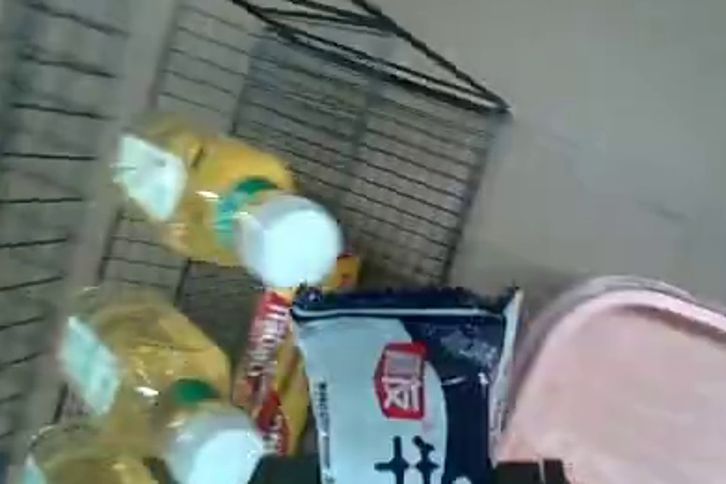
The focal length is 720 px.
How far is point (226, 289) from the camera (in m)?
0.576
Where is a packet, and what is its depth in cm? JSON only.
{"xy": [408, 367], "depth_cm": 11.6}
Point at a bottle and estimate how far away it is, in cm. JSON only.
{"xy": [226, 209], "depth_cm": 32.2}
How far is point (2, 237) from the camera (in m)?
0.601
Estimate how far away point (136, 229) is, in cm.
58.6
